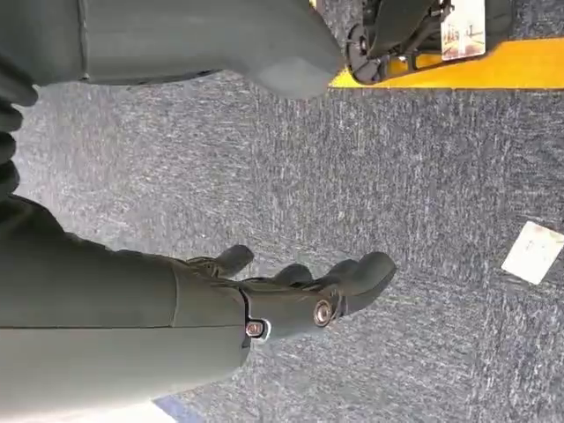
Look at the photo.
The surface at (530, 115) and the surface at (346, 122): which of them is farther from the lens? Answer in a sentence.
When the surface at (530, 115) and the surface at (346, 122) are compared by camera distance, the farther is the surface at (346, 122).

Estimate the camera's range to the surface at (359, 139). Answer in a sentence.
Measured from the camera, the surface at (359, 139) is 636 mm away.

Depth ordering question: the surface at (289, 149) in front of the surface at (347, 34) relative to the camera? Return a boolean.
False

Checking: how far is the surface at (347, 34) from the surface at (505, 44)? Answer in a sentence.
The vector from the surface at (347, 34) to the surface at (505, 44) has a length of 231 mm.

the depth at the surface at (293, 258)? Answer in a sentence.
The camera is separated from the surface at (293, 258) by 791 mm.

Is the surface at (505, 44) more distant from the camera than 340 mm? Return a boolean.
True

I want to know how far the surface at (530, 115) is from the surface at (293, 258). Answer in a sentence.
The straight-line distance between the surface at (530, 115) and the surface at (293, 258) is 481 mm.

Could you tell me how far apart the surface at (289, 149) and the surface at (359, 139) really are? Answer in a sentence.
The 3D distance between the surface at (289, 149) and the surface at (359, 139) comes to 149 mm.

